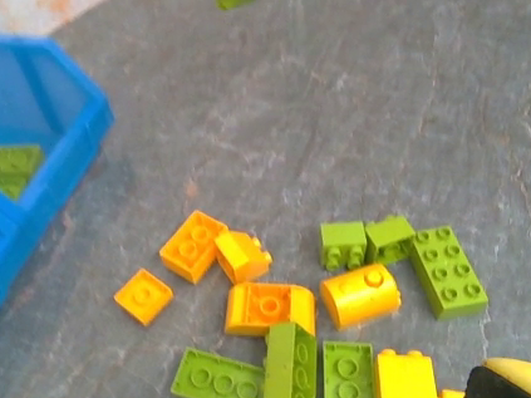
Taking the lime green brick located at column 456, row 293 as the fixed target, in which direction, right or left, must the small orange brick located at column 146, row 295 travel within the frame? right
With fingers that open to 6.8 centimetres, is the lime green brick located at column 456, row 293 too wide for the gripper to close around it? Nope.
